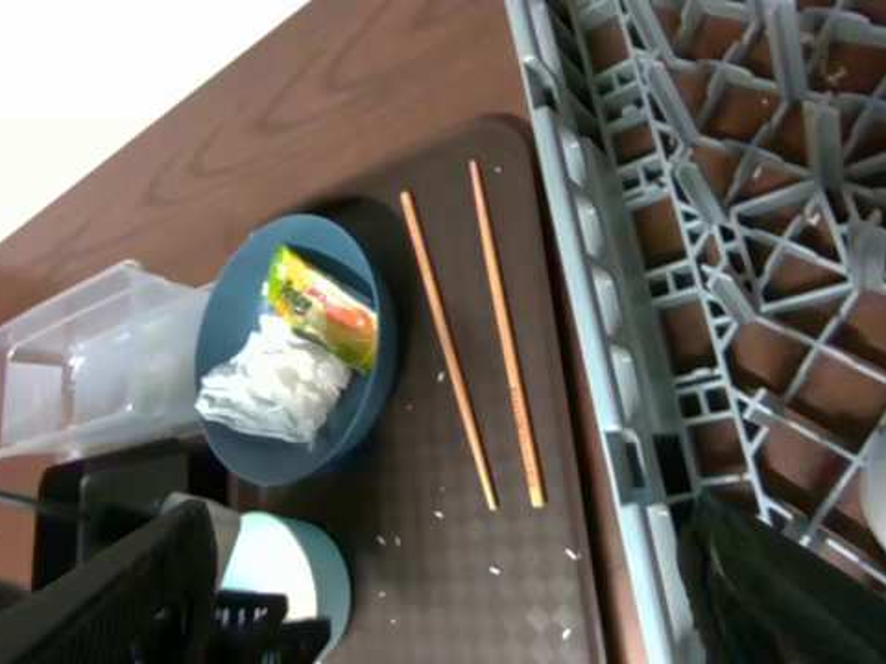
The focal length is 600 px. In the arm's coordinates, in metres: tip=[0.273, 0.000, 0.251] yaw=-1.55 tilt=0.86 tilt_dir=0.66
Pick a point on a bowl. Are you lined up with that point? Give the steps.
Bowl: at (288, 572)
Going straight down, the gripper lands at: (728, 493)
Gap right in the image ~ -0.285 m
Gap up in the image ~ -0.062 m
Image right, in the arm's axes = (cos(yaw), sin(yaw)) = (cos(-1.55), sin(-1.55)) = (0.021, -1.000)
Image up, in the arm's axes = (-sin(yaw), cos(yaw)) = (1.000, 0.021)
Move = gap right * image right + gap up * image up = -0.285 * (0.021, -1.000) + (-0.062) * (1.000, 0.021) = (-0.068, 0.284) m
New position = tip + move = (0.273, 0.000) + (-0.068, 0.284) = (0.205, 0.284) m
Length of the move = sqrt((-0.068)**2 + 0.284**2) = 0.292 m
Lined up (within 0.02 m)? 0.292 >= 0.02, so no
